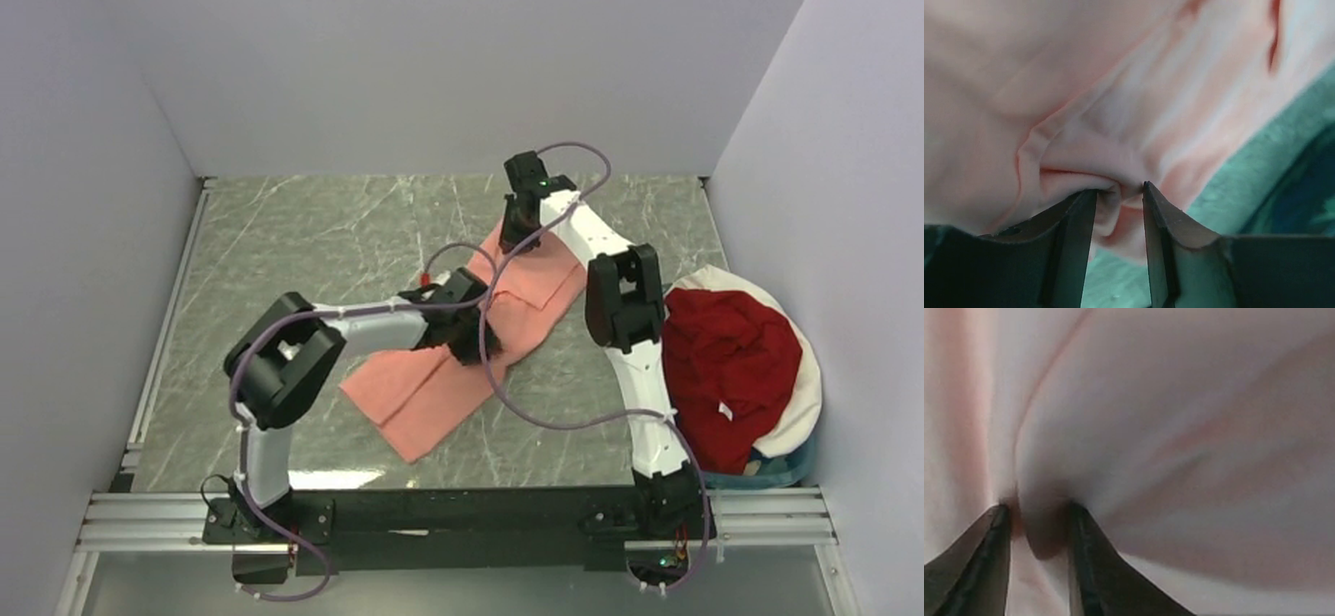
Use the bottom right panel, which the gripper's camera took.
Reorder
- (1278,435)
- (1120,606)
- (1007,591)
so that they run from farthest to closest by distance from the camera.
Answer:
1. (1007,591)
2. (1278,435)
3. (1120,606)

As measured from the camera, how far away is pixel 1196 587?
15.7 cm

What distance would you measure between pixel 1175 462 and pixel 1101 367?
2.9 centimetres

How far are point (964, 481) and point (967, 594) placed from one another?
0.06 meters

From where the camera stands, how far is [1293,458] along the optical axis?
13.8 cm

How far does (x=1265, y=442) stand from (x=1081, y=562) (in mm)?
54

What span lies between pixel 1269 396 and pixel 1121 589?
0.06 m

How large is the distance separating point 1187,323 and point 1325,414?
0.04 m

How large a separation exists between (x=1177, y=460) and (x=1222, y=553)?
0.03m

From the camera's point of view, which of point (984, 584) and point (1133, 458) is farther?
point (1133, 458)

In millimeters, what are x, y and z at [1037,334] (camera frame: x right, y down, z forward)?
(-21, -29, 131)

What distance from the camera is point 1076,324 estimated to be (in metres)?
0.13

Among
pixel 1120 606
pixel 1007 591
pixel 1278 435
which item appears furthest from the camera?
pixel 1007 591

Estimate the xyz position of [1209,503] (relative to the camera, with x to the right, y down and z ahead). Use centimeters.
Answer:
(1.9, 1.0, 14.5)

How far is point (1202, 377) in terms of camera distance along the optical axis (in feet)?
0.42

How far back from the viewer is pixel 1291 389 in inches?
5.16

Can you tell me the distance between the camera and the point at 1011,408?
13.9cm

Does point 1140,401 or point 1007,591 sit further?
point 1007,591

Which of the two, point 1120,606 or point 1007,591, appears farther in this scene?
point 1007,591

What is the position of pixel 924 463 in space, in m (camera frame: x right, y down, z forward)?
(-0.055, 0.001, 0.149)

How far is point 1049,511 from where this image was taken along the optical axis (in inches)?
5.84

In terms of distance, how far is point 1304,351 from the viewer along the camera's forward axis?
0.416 ft

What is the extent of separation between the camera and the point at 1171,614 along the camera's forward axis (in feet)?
0.27
